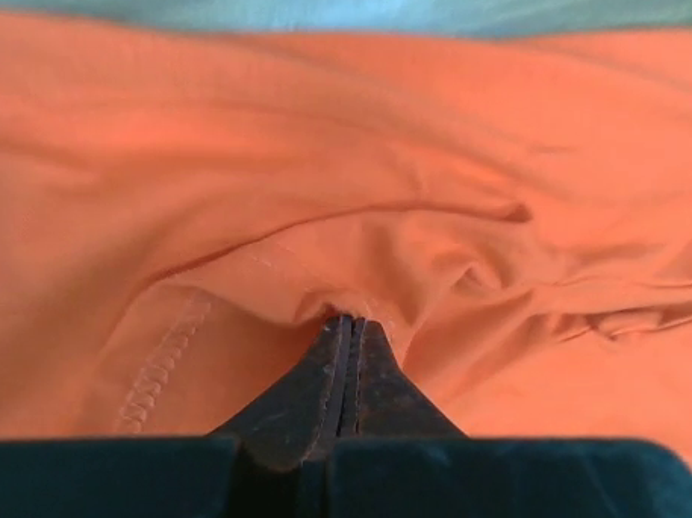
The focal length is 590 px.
Question: between the spot at (653, 135) and the spot at (193, 359) which is further from camera
Answer: The spot at (653, 135), I'd say.

Question: The spot at (227, 320) — depth?
Answer: Roughly 17.3 centimetres.

Question: what is distance of the spot at (455, 11) to the camera
Answer: It's 17.0 centimetres away.

Question: Depth reading at the spot at (191, 191)?
Answer: Maybe 15.9 centimetres.

Question: I want to know how far the spot at (379, 190) is from the camera.
Answer: Approximately 17.6 centimetres.

Question: I'd like to know the distance between the spot at (191, 191) and the spot at (193, 359).
Answer: Roughly 4.9 centimetres in a straight line.

Question: From the camera, how far is the spot at (557, 58)?
Answer: 18.1 centimetres.

